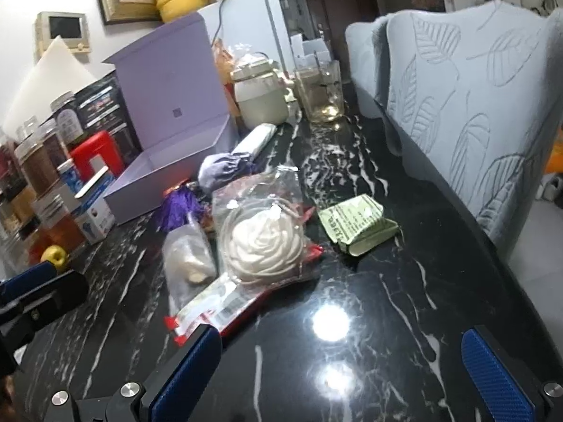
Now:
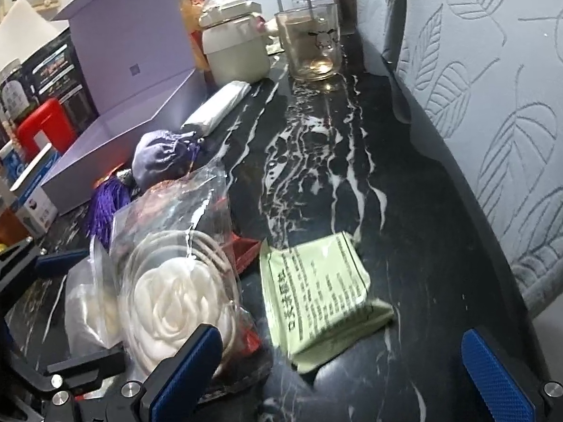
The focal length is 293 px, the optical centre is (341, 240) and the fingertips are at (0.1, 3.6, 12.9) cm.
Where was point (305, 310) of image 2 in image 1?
[348, 229]
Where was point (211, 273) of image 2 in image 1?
[289, 217]
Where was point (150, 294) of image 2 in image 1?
[247, 229]
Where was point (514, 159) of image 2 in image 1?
[469, 153]
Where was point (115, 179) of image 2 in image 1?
[185, 187]
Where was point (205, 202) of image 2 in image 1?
[280, 184]
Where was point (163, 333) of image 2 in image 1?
[256, 247]
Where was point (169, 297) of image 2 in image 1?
[262, 228]
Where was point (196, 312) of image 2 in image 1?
[279, 237]
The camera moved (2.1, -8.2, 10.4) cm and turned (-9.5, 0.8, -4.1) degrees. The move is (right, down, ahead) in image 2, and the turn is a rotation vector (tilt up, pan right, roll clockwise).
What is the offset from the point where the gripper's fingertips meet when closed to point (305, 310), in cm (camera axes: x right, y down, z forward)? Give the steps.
Match in image 1: (348, 229)
Lens distortion: small
Corrected for the turn = (348, 229) rotated by (9.5, -0.8, 4.1) degrees = (347, 180)
Parallax in y = 180 - 310 = -130 px
Pixels from centre = 180 - 240 = -60 px
Depth = (focal length * move down - pixels from centre * move ahead) / parallax = (293 * (-8.2) - (-60) * 10.4) / (-130) = (-2402.6 - (-624)) / (-130) = -1778.6 / (-130) = 13.7 cm
Right of the camera = (x - centre x) * depth / focal length = (305 - 341) * 13.7 / 293 = -1.7 cm
Down from the camera = (y - centre y) * depth / focal length = (310 - 240) * 13.7 / 293 = 3.3 cm
Offset = (right, down, depth) - fingertips = (-1.7, 3.3, 13.7) - (0.1, 3.6, 12.9) = (-1.8, -0.3, 0.8) cm
Would closing now pinch that exact spot? maybe
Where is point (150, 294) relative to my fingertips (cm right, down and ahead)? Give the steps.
Match in image 1: (247, 229)
Lens distortion: too large to triangulate
Estimated depth ~ 12.2 cm
Right of the camera ~ -9.6 cm
Down from the camera ~ 2.7 cm
Offset = (right, down, depth) - fingertips = (-9.6, 2.7, 12.2) - (0.1, 3.6, 12.9) = (-9.7, -0.9, -0.7) cm
Would closing now pinch that exact spot? no
